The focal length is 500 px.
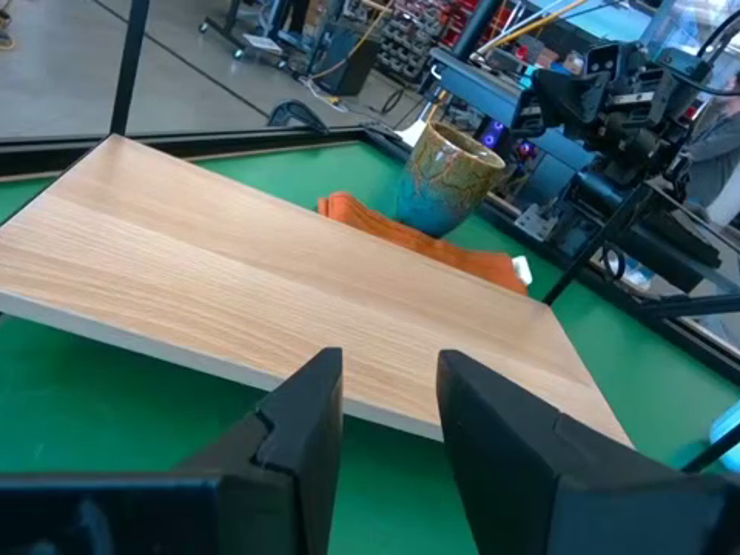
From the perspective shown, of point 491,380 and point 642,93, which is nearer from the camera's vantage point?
point 491,380

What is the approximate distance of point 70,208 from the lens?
11.63 inches

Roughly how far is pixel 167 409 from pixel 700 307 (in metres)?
0.921

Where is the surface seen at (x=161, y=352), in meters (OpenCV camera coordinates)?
(-0.108, 0.039, 0.252)

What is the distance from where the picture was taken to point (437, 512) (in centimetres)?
30.1

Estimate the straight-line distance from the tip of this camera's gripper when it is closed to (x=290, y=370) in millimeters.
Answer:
176

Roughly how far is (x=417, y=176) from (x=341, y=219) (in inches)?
5.75

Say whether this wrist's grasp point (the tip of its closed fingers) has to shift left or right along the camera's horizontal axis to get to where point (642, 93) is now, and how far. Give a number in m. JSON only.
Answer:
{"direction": "right", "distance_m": 0.290}

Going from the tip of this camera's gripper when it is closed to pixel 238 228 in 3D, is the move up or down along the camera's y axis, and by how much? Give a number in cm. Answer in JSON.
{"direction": "up", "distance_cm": 5.6}

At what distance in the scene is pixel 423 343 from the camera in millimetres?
351

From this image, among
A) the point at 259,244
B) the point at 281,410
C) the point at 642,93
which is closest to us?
the point at 281,410

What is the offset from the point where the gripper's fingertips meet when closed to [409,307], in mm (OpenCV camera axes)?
(24, 2, 272)

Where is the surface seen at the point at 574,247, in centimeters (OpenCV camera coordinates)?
(32.3, -4.8, 80.8)

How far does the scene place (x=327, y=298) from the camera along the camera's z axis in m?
0.342

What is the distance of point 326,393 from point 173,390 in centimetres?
23.7

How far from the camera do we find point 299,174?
63.0cm

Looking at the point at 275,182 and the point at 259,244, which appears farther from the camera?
the point at 275,182

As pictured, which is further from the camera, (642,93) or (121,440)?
(642,93)

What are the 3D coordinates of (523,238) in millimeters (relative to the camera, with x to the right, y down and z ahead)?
(254, -65, 844)

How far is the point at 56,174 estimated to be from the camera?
0.381 meters

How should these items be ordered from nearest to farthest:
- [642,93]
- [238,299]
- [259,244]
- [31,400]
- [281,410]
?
1. [281,410]
2. [31,400]
3. [238,299]
4. [259,244]
5. [642,93]

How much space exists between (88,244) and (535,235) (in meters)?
0.715

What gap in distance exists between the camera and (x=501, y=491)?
0.074m

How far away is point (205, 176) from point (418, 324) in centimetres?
20.5

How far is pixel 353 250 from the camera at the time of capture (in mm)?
413

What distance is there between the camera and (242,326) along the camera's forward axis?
28.4 centimetres

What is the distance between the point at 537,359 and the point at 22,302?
35.0 cm
